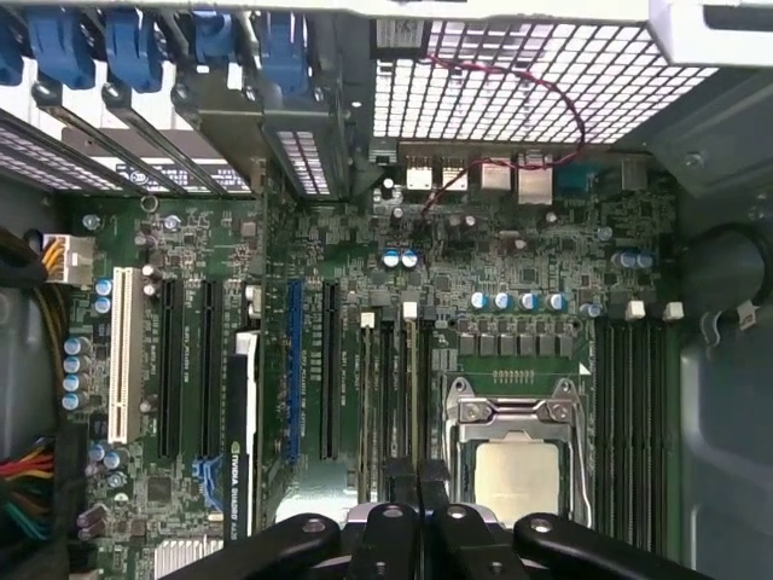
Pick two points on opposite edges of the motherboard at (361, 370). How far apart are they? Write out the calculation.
Actual size: about 31.1 cm
Opposite edges: (79, 384), (676, 355)
Size in pixels = sqrt((676 - 79)^2 + (384 - 355)^2) = 598 px
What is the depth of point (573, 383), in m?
0.253
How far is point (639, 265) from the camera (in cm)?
25.0
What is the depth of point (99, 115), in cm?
15.2
